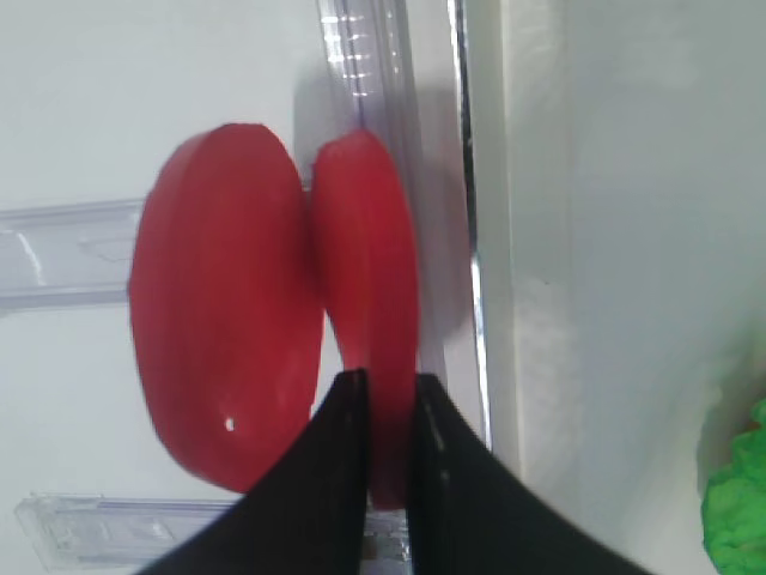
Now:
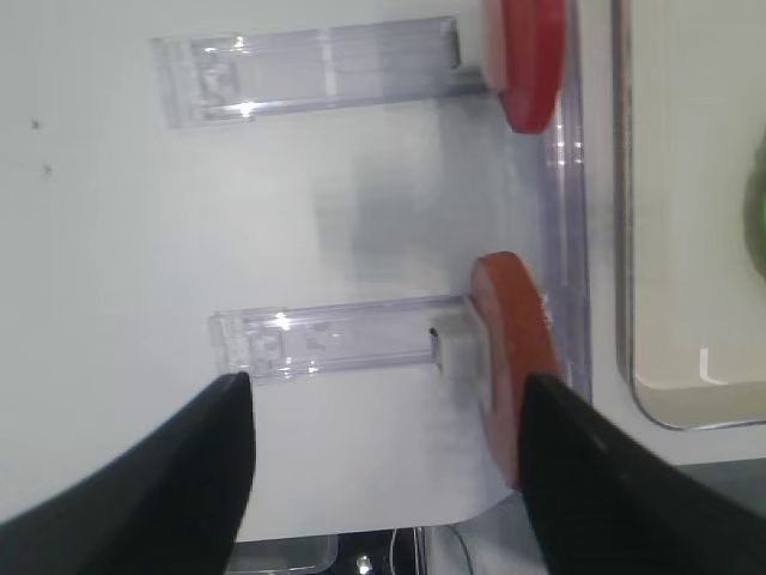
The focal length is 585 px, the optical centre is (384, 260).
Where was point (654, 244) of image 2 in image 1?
[561, 482]
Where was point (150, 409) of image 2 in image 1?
out of view
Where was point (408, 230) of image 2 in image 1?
hidden
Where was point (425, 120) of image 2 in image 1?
hidden
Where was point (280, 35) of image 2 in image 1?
[12, 212]
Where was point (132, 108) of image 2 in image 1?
out of view
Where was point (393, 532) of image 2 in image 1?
out of view
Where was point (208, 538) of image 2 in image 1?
on the gripper
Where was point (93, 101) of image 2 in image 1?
out of view
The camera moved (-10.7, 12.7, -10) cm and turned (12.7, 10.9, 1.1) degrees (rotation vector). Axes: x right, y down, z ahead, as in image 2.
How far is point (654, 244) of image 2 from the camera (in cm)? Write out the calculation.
In image 1: (561, 482)
Lens distortion: small
Without the rotation = (561, 482) rotated by (-12.7, -10.9, -1.1) degrees = (464, 631)
Shift in y = 631 − 244 = 387 px
Pixels from centre = 631 − 260 = 371 px
Depth = (focal length × move down − pixels from centre × move ahead) / shift = (585 × 12.7 − 371 × (-10)) / 387 = (7429.5 − (-3710)) / 387 = 11139.5 / 387 = 28.8 cm
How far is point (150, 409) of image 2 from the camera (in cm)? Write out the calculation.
In image 1: out of view, so can't triangulate
Depth by eye ≈ 30.1 cm
